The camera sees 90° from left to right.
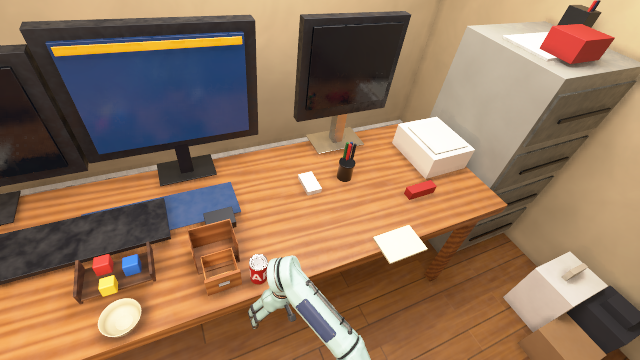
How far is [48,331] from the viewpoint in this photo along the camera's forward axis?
1026 mm

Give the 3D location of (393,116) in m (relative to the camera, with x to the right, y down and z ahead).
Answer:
(0.768, -0.664, 3.351)

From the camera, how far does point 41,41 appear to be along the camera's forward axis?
99.5cm

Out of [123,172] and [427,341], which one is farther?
[123,172]

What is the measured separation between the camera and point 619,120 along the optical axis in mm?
1741

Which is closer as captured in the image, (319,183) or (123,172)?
(319,183)

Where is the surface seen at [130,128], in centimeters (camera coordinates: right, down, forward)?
(-75.9, -20.6, 128.5)

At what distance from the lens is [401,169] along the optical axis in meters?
1.790

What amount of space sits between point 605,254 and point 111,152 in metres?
2.730

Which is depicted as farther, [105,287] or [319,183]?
[319,183]

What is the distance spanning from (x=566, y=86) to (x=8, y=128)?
2.166 m

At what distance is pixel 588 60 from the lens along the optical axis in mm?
1483

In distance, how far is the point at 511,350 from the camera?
6.273ft

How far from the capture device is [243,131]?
1.543 meters

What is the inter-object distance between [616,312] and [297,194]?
1870mm

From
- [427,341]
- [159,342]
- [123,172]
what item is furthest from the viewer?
[123,172]

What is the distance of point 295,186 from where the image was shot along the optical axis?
5.267 ft

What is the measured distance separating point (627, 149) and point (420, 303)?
4.714ft

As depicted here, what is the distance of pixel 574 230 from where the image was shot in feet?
6.812

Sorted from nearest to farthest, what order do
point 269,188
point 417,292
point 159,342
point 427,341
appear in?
point 269,188 < point 159,342 < point 427,341 < point 417,292

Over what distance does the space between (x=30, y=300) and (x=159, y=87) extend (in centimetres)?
85.7

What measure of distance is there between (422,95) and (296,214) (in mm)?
2138

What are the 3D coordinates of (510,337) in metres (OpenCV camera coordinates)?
(1.169, 0.966, 1.967)
